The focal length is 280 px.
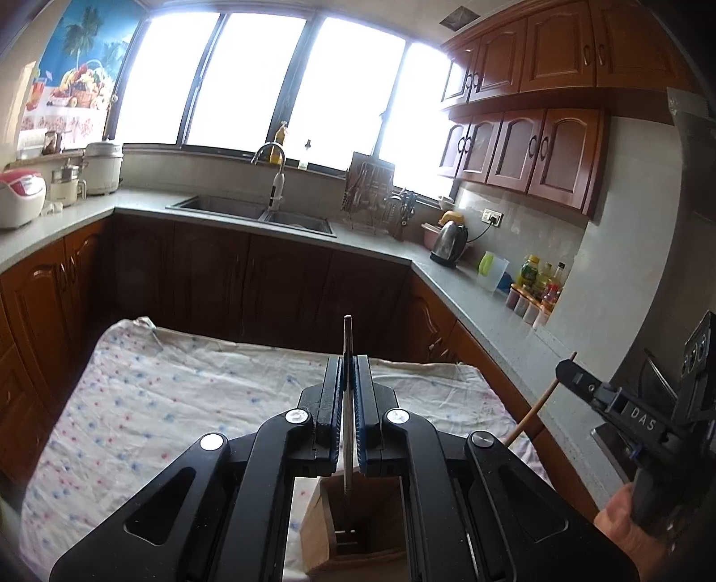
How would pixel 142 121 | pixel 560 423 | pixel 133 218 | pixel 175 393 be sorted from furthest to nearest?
pixel 142 121 → pixel 133 218 → pixel 560 423 → pixel 175 393

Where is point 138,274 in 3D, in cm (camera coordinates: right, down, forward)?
(-97.2, -9.3, 103.9)

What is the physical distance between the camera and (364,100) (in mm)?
1510

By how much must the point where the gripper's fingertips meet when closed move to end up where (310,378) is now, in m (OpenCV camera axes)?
(-0.056, 0.107, 0.317)

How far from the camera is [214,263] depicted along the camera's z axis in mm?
1093

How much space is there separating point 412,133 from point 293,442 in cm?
200.9

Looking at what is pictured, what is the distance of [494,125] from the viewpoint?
1.048 meters

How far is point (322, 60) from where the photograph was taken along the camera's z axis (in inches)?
52.77

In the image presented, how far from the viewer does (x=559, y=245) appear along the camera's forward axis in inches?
37.02

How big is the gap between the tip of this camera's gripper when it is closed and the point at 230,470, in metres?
0.079

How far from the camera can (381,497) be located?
0.600ft

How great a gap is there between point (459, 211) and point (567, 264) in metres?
1.010

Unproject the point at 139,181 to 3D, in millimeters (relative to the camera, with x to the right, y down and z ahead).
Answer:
(-1338, -737, 1328)

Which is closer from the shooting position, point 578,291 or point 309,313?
point 578,291

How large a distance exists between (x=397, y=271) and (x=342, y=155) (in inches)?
36.85

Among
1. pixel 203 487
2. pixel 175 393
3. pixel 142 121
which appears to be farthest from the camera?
pixel 142 121

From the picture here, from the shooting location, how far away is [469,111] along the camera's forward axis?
3.901ft

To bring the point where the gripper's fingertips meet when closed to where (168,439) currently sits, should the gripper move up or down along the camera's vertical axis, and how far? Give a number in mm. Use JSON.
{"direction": "down", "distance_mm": 152}

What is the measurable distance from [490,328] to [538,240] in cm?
69.9

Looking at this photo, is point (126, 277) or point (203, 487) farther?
point (126, 277)

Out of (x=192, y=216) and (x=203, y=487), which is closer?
(x=203, y=487)

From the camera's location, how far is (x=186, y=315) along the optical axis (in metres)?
1.177

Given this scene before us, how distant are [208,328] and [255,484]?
1.350 meters

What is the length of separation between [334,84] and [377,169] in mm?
744

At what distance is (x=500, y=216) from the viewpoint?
1368 millimetres

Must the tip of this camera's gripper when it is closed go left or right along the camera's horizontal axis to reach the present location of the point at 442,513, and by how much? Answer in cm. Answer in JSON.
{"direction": "right", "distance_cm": 2.1}

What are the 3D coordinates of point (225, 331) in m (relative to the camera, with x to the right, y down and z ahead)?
(-0.578, 0.181, 1.248)
